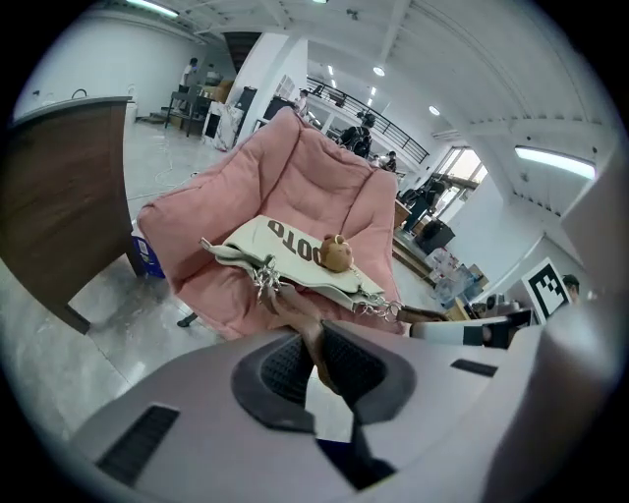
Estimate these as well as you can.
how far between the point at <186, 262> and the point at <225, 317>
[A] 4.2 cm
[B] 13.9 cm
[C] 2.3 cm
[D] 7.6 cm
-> B
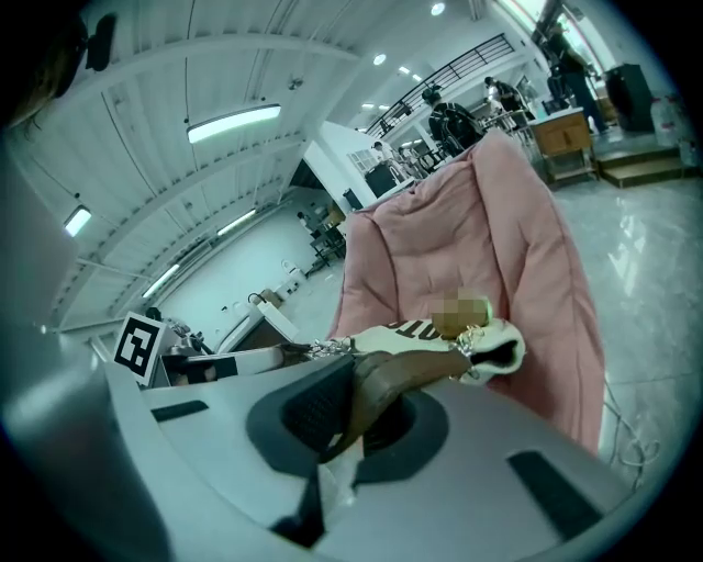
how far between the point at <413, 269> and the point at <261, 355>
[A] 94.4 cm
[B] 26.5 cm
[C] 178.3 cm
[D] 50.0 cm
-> D
